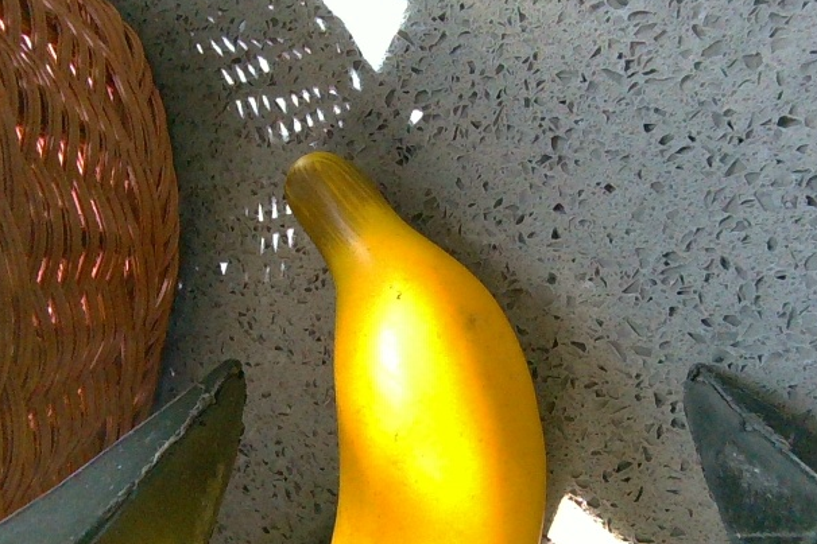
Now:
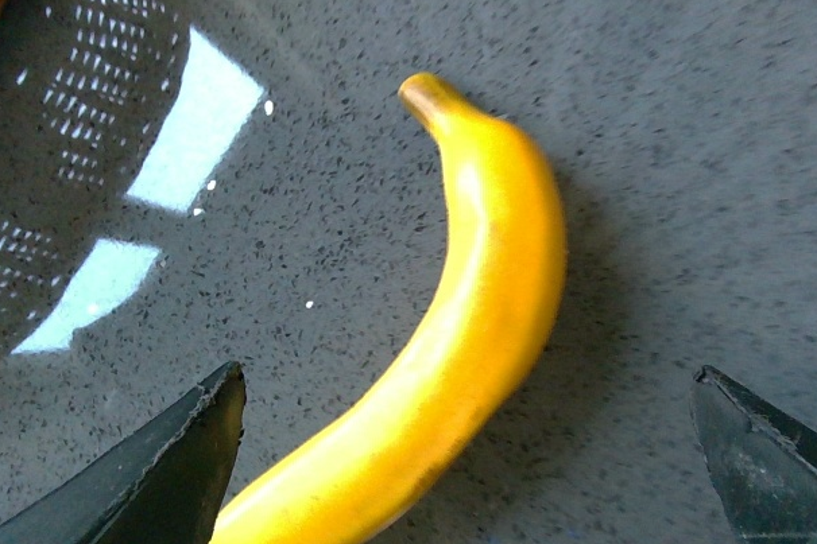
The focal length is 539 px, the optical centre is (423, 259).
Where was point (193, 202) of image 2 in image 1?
out of view
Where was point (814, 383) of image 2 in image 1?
out of view
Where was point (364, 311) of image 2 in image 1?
out of view
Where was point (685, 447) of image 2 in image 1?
out of view
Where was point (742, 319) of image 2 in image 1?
out of view
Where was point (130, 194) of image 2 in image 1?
out of view
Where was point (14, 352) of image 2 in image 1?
out of view
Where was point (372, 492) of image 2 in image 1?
out of view
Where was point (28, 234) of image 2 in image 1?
out of view
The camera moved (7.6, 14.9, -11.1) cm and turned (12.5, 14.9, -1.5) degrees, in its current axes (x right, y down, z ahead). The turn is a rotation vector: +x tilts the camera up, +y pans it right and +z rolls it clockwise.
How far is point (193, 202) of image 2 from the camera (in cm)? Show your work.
In image 1: out of view, so can't triangulate
Depth by eye ≈ 21.1 cm
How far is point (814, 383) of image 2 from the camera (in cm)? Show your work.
In image 1: out of view, so can't triangulate
Depth by eye ≈ 16.5 cm
